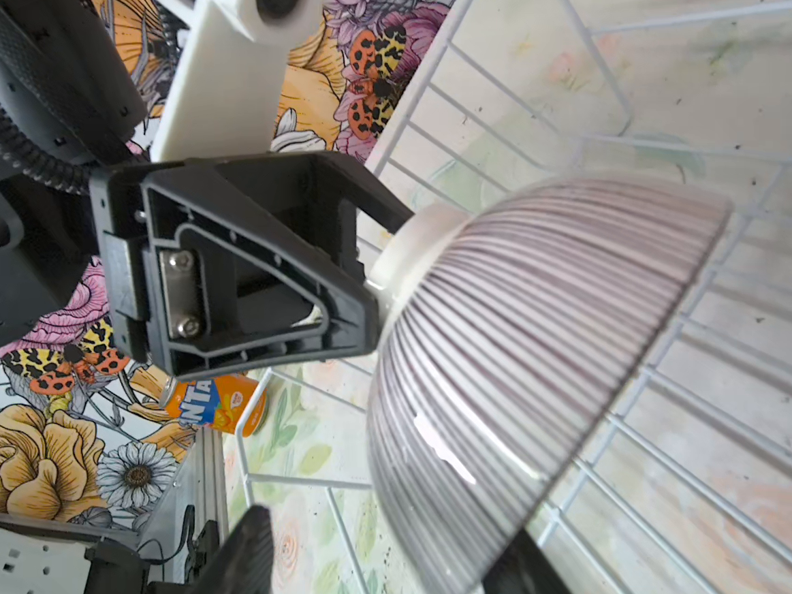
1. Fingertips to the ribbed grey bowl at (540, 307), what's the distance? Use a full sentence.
The distance separating the ribbed grey bowl at (540, 307) from the fingertips is 2.2 in.
